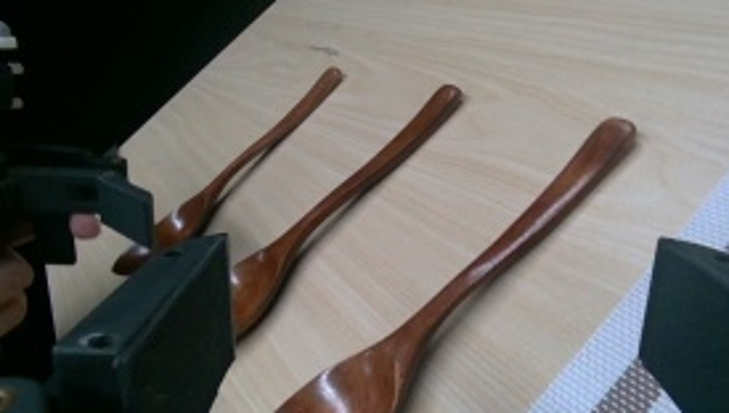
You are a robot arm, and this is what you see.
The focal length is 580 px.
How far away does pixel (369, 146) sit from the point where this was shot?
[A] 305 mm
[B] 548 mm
[A]
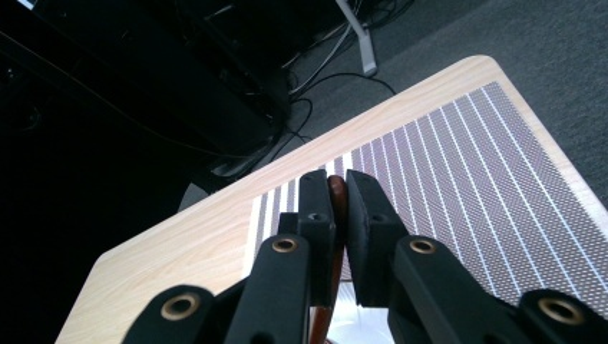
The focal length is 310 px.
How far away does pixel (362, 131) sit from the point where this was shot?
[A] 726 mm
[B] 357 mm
[B]
